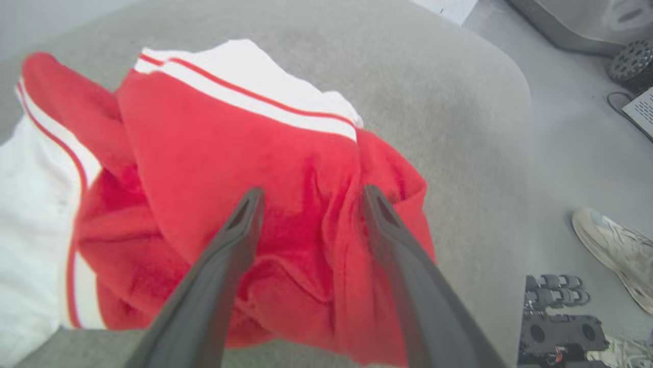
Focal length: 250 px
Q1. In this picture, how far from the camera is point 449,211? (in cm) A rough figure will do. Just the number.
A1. 19

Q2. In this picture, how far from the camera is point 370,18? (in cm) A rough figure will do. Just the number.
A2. 32

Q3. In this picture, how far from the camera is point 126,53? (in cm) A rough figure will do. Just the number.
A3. 20

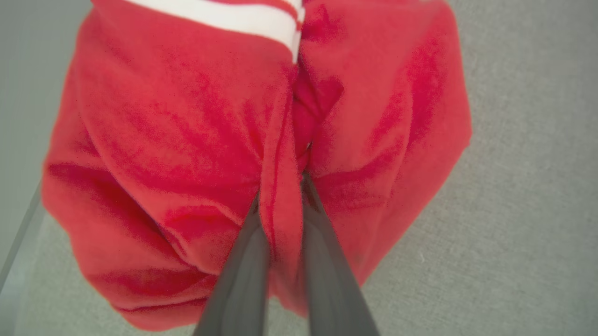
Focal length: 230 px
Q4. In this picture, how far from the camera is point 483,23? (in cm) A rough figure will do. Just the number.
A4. 14

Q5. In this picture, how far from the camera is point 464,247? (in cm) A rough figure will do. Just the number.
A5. 13

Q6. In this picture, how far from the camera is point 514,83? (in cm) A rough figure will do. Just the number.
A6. 14

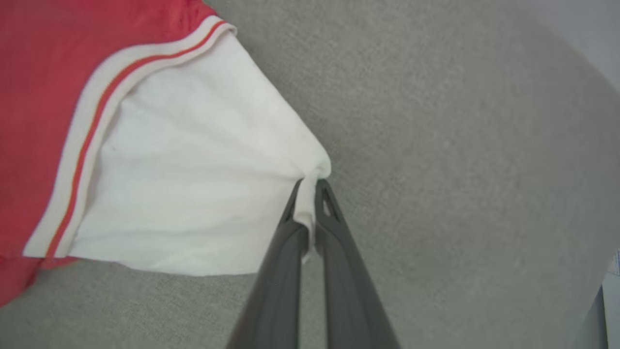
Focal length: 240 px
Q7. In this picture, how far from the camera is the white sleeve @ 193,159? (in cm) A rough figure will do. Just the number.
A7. 14

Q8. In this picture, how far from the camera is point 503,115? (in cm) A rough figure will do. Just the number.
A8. 18

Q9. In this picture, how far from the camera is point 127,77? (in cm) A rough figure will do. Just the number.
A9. 14

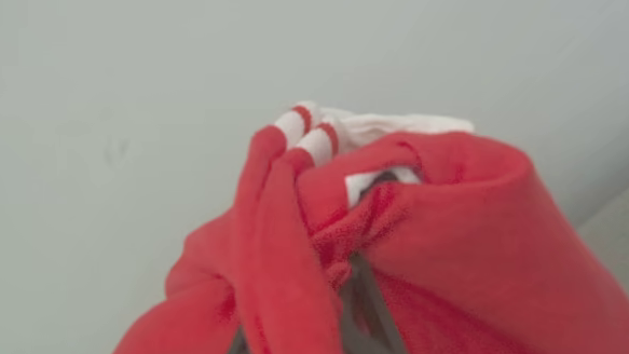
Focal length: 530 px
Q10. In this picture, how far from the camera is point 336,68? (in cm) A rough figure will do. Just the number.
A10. 45

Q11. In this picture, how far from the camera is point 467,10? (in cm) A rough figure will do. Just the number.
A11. 47

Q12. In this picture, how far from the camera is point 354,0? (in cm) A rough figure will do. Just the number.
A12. 43

